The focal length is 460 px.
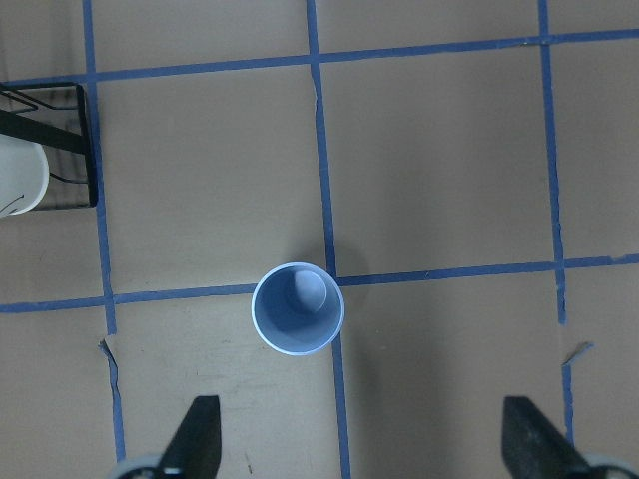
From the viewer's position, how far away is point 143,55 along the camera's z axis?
1.616 feet

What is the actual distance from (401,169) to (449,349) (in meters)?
0.199

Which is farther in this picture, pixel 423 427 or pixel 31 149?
pixel 423 427

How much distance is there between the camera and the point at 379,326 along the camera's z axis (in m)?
0.495

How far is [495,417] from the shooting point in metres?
0.494

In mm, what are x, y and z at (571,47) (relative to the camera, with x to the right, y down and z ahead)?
(262, -204, 486)

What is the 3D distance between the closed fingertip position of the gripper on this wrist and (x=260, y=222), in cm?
35.3

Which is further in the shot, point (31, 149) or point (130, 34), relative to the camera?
point (130, 34)

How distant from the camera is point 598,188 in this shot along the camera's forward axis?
488 mm

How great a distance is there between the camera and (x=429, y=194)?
1.612 ft

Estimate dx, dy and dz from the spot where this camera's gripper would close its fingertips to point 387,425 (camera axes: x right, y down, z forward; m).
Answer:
(0.058, 0.140, 0.336)

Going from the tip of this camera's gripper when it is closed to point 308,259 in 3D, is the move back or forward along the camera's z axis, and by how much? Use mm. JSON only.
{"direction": "forward", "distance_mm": 335}

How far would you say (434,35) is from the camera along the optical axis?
48.7 cm

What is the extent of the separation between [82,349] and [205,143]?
25.9 cm

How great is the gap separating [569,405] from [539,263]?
155 mm

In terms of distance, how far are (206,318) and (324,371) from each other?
5.50 inches

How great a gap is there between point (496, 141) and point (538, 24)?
0.130m

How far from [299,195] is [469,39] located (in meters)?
0.243

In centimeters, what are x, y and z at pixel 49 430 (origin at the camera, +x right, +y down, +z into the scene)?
(-29.6, 20.6, 50.1)

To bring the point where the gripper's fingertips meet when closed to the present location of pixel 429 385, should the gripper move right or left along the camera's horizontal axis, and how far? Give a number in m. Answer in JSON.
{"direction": "right", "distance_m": 0.103}

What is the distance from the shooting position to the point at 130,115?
494 millimetres

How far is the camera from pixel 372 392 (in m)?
0.496

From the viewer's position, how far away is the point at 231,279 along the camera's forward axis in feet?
1.630

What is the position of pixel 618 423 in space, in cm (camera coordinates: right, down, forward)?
(31.7, 19.5, 49.2)
